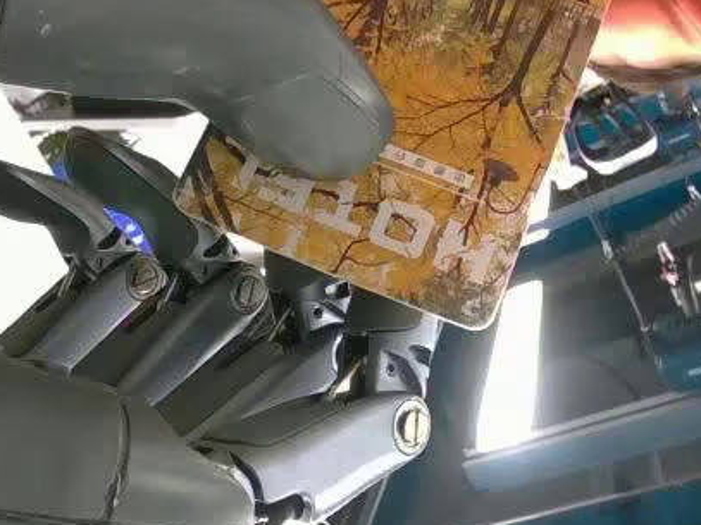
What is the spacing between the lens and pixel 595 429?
7.968 ft

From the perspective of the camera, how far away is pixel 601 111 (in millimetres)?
2131

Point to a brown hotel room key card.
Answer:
[433, 57]

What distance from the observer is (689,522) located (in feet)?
7.37

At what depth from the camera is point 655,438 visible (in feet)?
7.79

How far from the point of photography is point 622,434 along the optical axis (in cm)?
240.2
